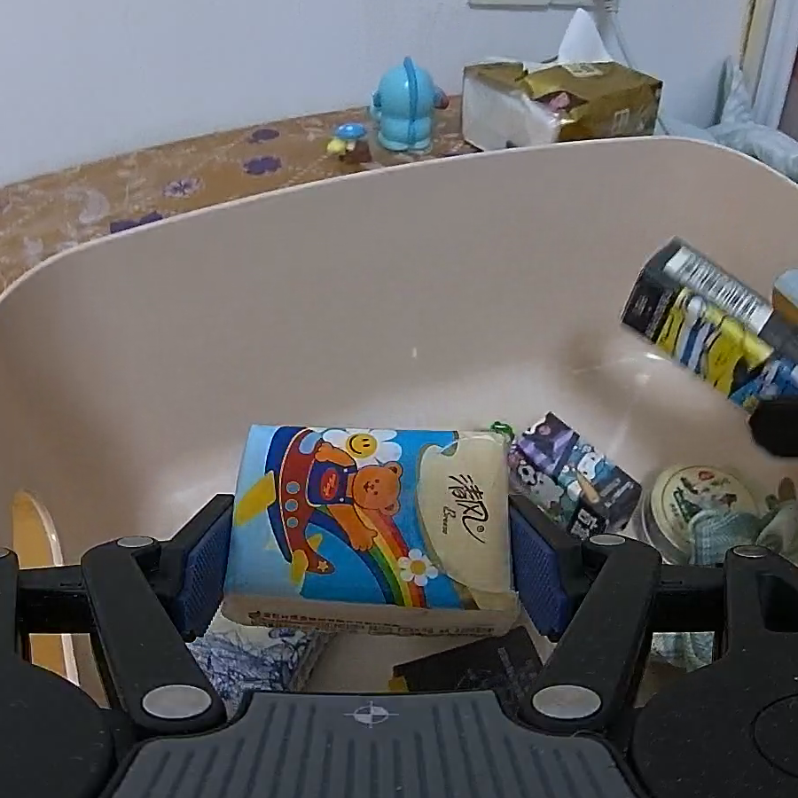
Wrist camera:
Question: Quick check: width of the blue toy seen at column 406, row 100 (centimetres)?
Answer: About 4.7 centimetres.

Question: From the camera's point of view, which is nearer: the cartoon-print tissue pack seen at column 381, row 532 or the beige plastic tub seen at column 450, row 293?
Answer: The cartoon-print tissue pack.

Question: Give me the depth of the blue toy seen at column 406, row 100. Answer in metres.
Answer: About 0.463 metres.

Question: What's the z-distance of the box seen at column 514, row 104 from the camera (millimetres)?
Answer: About 441 millimetres.

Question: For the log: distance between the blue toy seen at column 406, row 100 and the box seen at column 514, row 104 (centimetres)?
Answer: About 8.0 centimetres.

